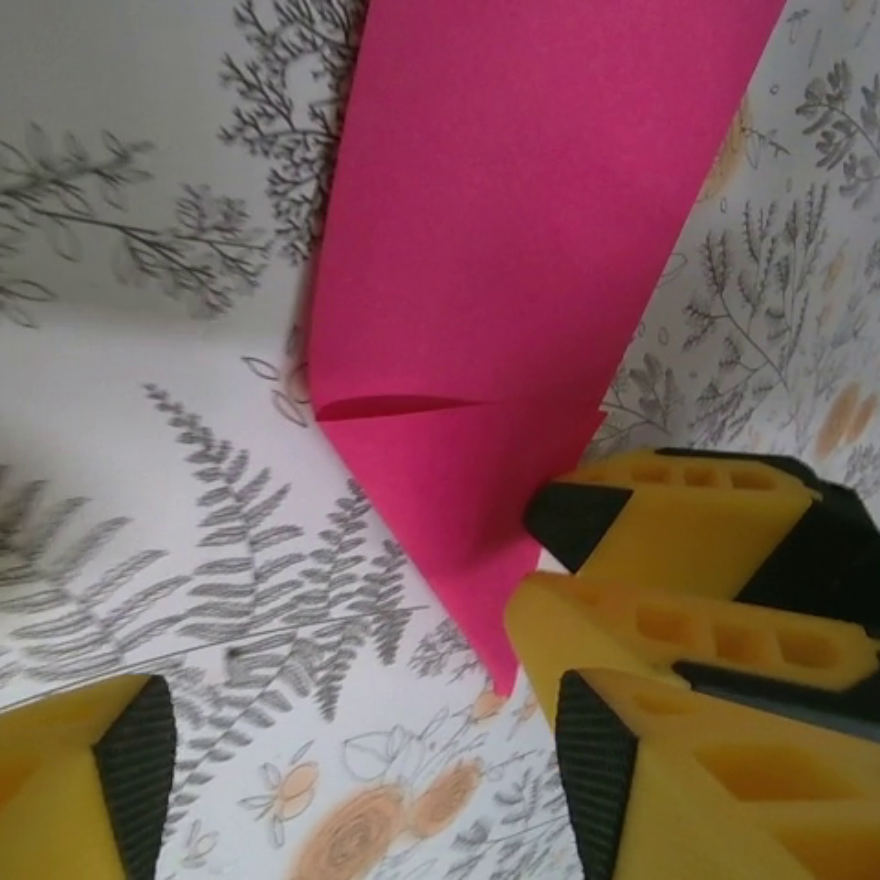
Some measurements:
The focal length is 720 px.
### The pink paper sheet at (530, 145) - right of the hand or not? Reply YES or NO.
YES.

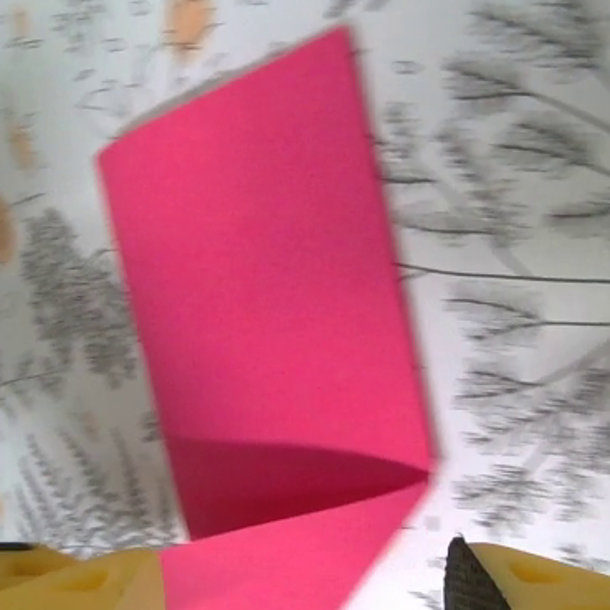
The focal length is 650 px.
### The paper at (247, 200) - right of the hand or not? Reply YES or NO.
NO.

